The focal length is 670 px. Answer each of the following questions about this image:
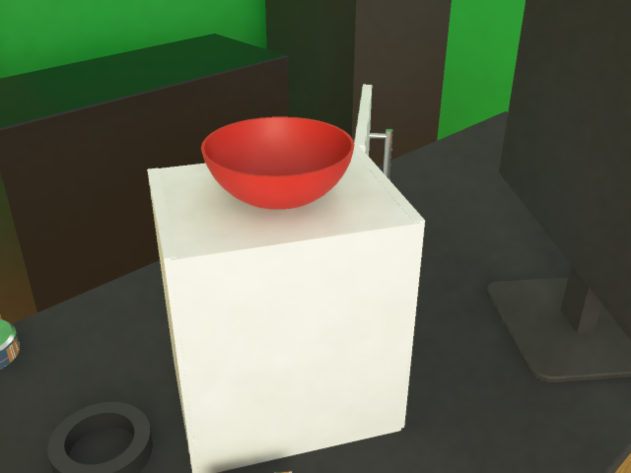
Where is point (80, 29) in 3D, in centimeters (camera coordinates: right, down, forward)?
(-86.8, -76.6, 246.9)

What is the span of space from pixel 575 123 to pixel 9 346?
803mm

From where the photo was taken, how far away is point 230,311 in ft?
2.086

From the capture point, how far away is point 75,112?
1590 mm

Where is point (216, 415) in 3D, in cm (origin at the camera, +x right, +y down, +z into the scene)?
(-10.3, 18.6, 69.7)

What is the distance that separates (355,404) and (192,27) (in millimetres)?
2179

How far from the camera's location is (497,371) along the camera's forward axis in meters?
0.880

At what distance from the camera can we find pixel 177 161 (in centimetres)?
185.2

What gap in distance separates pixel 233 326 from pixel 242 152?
195mm

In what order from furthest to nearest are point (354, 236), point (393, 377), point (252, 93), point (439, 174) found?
point (252, 93) → point (439, 174) → point (393, 377) → point (354, 236)

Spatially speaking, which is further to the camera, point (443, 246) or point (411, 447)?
point (443, 246)

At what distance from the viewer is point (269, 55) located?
6.515 feet

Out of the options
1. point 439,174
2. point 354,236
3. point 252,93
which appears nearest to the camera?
point 354,236

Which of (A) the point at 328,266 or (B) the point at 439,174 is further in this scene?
(B) the point at 439,174

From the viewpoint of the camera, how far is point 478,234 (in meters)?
1.188

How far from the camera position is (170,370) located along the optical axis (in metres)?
0.882

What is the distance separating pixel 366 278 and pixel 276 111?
1.450 metres

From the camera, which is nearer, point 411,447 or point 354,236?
point 354,236

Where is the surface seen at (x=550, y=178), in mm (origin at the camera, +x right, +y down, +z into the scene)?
(341, -84, 969)

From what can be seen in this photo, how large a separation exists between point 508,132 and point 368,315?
56.9 centimetres

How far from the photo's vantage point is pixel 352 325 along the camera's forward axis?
2.259ft

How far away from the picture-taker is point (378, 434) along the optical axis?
78.4cm

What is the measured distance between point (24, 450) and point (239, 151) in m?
0.422
